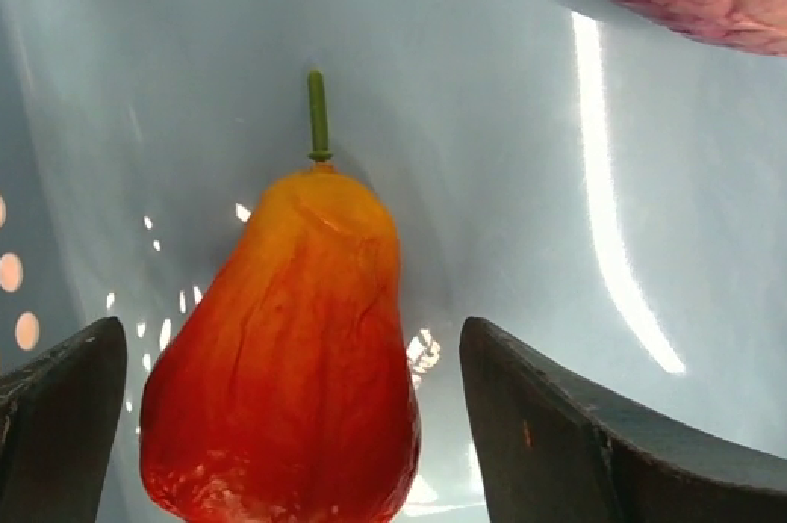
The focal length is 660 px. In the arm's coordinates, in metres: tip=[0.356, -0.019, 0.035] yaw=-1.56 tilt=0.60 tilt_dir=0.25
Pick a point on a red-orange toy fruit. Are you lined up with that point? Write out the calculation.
Red-orange toy fruit: pixel (280, 428)
Going straight down, the gripper lands at: (293, 333)
Gap right in the image ≈ 0.004 m
Gap up in the image ≈ -0.003 m
Image right, in the arm's axes = (cos(yaw), sin(yaw)) = (cos(-1.56), sin(-1.56)) = (0.011, -1.000)
Image up, in the arm's axes = (-sin(yaw), cos(yaw)) = (1.000, 0.011)
Move = gap right × image right + gap up × image up = 0.004 × (0.011, -1.000) + (-0.003) × (1.000, 0.011) = (-0.003, -0.004) m
Goal = tip + move = (0.356, -0.019) + (-0.003, -0.004) = (0.353, -0.023) m
Distance to move = √((-0.003)² + (-0.004)²) = 0.005 m
Lined up (within 0.02 m)? 0.005 < 0.02, so yes
